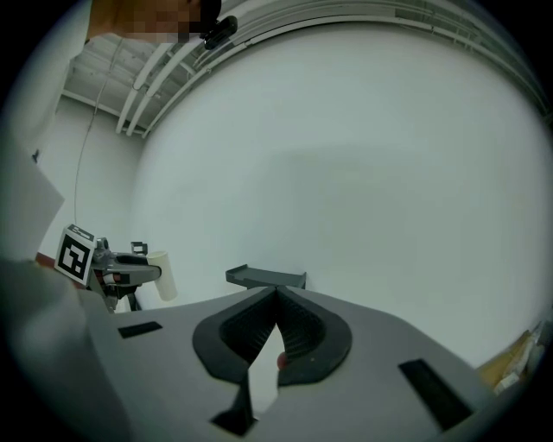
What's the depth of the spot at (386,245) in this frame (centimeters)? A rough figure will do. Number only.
23
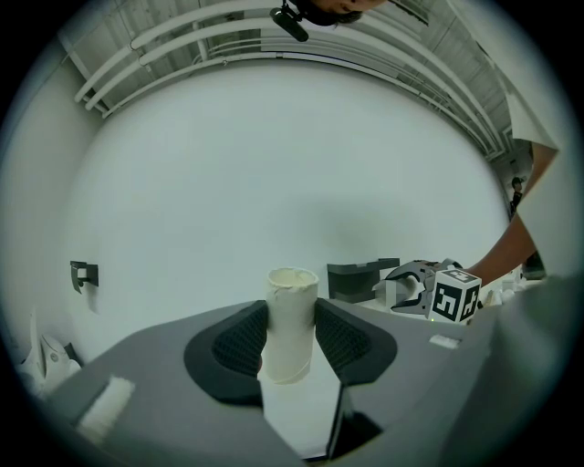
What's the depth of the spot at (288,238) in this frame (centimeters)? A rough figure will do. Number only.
36
